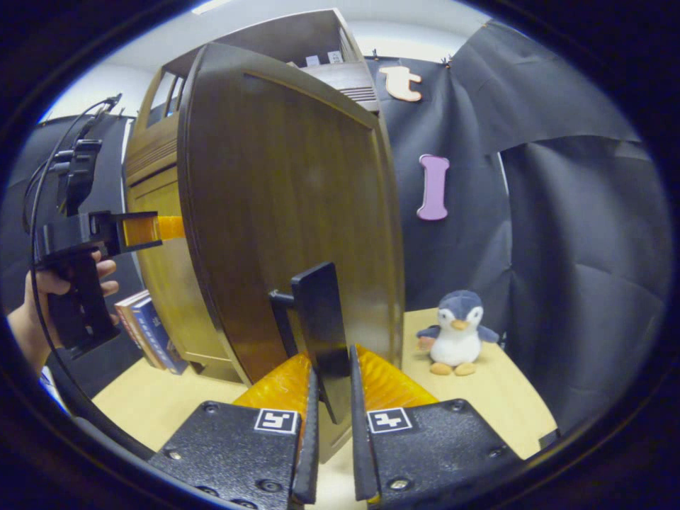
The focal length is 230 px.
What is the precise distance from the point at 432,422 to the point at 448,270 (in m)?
0.998

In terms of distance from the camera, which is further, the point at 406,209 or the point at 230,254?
the point at 406,209

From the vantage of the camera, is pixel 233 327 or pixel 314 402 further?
pixel 233 327

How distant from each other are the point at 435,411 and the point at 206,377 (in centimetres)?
65.7

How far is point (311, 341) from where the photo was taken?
10.1 centimetres

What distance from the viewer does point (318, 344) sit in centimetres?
10.5

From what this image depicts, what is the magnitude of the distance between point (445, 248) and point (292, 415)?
99.1cm

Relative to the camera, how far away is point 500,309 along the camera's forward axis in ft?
2.944

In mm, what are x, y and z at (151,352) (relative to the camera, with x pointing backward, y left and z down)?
(-410, 526, 307)

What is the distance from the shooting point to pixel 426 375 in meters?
0.431

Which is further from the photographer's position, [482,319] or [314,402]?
[482,319]

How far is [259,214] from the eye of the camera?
0.132m

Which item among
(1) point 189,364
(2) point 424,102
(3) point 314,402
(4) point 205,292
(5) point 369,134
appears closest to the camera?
(3) point 314,402

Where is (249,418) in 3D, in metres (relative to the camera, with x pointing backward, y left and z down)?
(-0.055, 0.031, 0.065)

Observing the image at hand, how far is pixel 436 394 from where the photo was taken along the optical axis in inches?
14.25

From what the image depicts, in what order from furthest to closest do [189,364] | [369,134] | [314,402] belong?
[189,364], [369,134], [314,402]

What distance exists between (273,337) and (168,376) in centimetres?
65.0

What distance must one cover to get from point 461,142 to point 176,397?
145.5 centimetres

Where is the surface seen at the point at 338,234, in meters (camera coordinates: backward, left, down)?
(-0.208, 0.001, -0.022)

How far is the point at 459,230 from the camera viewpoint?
2.922ft

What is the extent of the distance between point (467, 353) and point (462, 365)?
36 mm

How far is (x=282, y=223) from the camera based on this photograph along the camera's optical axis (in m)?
0.149

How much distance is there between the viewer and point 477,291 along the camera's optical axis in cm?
92.5
